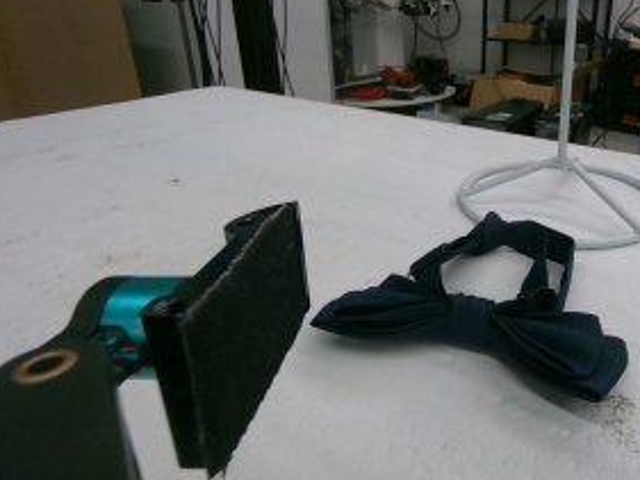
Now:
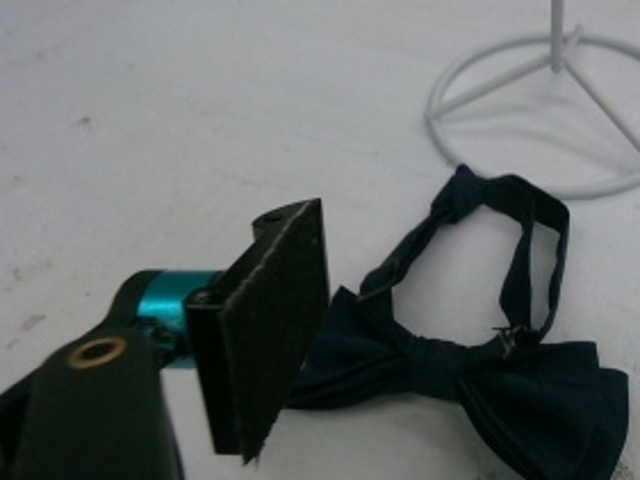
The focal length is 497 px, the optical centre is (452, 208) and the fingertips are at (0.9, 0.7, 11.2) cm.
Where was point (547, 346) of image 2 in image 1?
[562, 313]
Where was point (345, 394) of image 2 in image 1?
[395, 326]
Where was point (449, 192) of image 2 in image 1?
[479, 229]
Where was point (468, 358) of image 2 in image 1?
[500, 306]
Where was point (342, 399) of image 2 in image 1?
[392, 331]
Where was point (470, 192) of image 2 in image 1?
[496, 229]
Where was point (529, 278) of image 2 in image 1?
[546, 268]
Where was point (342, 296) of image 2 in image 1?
[394, 274]
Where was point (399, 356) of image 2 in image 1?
[442, 300]
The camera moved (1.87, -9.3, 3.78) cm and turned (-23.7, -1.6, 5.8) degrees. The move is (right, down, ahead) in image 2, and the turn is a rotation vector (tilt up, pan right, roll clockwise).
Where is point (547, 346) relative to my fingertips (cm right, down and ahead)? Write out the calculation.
In image 1: (562, 313)
Lens distortion: small
With the camera's turn undone = (562, 313) rotated by (23.7, 1.6, -5.8) degrees = (577, 92)
Parallax in y = 92 - 346 = -254 px
Pixels from centre = 92 - 208 = -116 px
Depth = (focal length · move down - pixels from centre · move ahead) / parallax = (497 · (-9.3) - (-116) · 3.78) / (-254) = (-4622.1 - (-438.48)) / (-254) = -4183.62 / (-254) = 16.5 cm
Right of the camera = (x - centre x) · depth / focal length = (547 - 452) · 16.5 / 497 = 3.2 cm
Down from the camera = (y - centre y) · depth / focal length = (346 - 208) · 16.5 / 497 = 4.6 cm
Offset = (right, down, depth) - fingertips = (3.2, 4.6, 16.5) - (0.9, 0.7, 11.2) = (2.3, 3.9, 5.3) cm
Would the fingertips close on that exact spot? no
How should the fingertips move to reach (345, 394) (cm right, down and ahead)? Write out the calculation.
In image 1: (395, 326)
Lens distortion: small
With the camera's turn undone = (395, 326) rotated by (23.7, 1.6, -5.8) degrees = (411, 122)
Parallax in y = 122 - 394 = -272 px
Pixels from centre = 122 - 208 = -86 px
Depth = (focal length · move down - pixels from centre · move ahead) / parallax = (497 · (-9.3) - (-86) · 3.78) / (-272) = (-4622.1 - (-325.08)) / (-272) = -4297.02 / (-272) = 15.8 cm
Right of the camera = (x - centre x) · depth / focal length = (345 - 452) · 15.8 / 497 = -3.4 cm
Down from the camera = (y - centre y) · depth / focal length = (394 - 208) · 15.8 / 497 = 5.9 cm
Offset = (right, down, depth) - fingertips = (-3.4, 5.9, 15.8) - (0.9, 0.7, 11.2) = (-4.3, 5.2, 4.6) cm
Would the fingertips close on that exact spot? no
